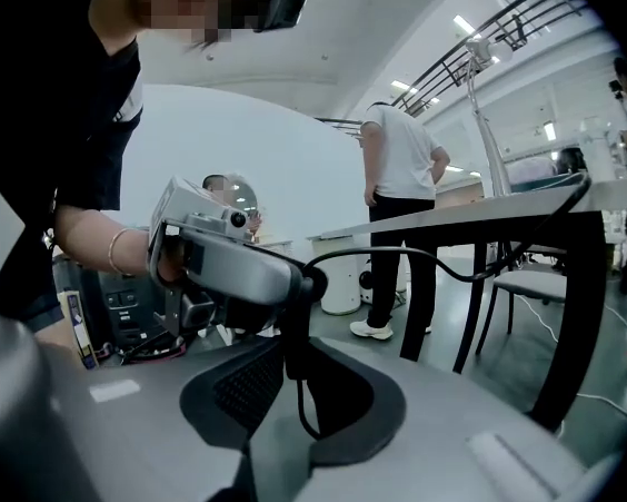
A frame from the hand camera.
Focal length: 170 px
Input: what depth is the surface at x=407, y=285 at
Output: approximately 6.5 feet
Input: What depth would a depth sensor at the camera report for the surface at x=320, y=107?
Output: approximately 17.9 feet
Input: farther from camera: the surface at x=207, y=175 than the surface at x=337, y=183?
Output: nope
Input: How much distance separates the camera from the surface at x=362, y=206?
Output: approximately 7.4 feet
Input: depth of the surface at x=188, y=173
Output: approximately 4.9 feet
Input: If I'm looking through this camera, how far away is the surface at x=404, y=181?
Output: approximately 2.9 feet
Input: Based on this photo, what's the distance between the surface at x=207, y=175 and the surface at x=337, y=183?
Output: approximately 5.2 feet
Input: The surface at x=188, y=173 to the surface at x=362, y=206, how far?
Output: approximately 7.2 feet
